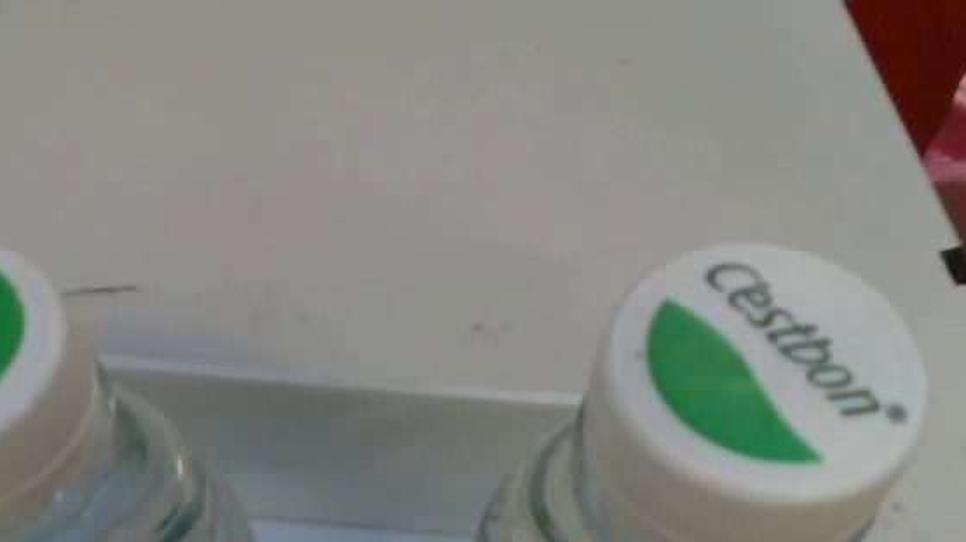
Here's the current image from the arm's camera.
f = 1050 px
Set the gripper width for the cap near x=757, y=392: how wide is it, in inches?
Around 1.3 inches

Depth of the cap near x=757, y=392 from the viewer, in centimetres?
Around 11.5 centimetres

